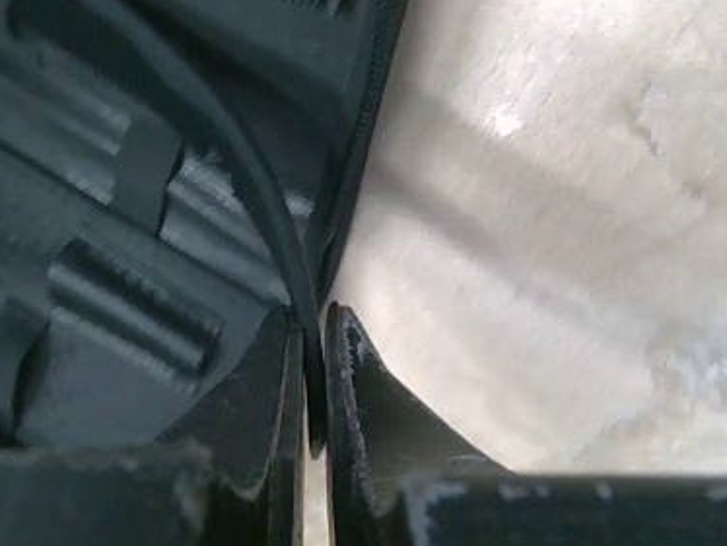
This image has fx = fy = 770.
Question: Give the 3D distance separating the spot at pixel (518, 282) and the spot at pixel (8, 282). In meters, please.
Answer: roughly 0.155 m

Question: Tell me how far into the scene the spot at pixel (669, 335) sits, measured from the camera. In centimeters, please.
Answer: roughly 16.1 cm

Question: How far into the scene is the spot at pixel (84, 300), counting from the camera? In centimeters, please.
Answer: roughly 21.8 cm

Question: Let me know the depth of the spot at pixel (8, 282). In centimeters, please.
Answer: roughly 23.1 cm

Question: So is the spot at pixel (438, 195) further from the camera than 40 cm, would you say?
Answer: no

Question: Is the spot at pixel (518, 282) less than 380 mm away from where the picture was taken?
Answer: yes

